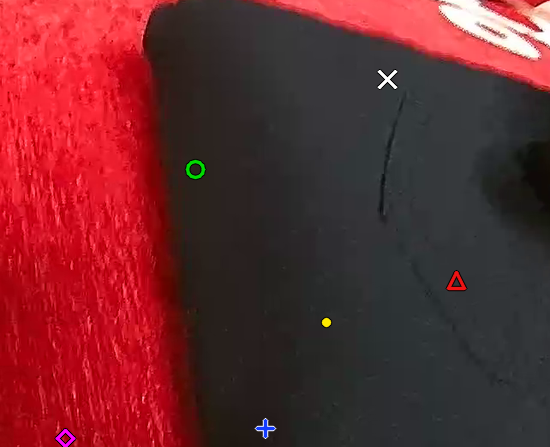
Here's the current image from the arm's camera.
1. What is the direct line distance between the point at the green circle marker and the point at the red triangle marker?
8.2 cm.
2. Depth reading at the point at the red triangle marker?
14.6 cm.
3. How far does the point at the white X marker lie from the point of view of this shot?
17.3 cm.
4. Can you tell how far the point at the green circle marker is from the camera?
15.6 cm.
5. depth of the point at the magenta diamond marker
13.2 cm.
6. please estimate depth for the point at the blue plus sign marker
11.9 cm.
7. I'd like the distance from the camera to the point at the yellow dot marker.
12.8 cm.
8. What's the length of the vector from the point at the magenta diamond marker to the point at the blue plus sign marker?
6.0 cm.
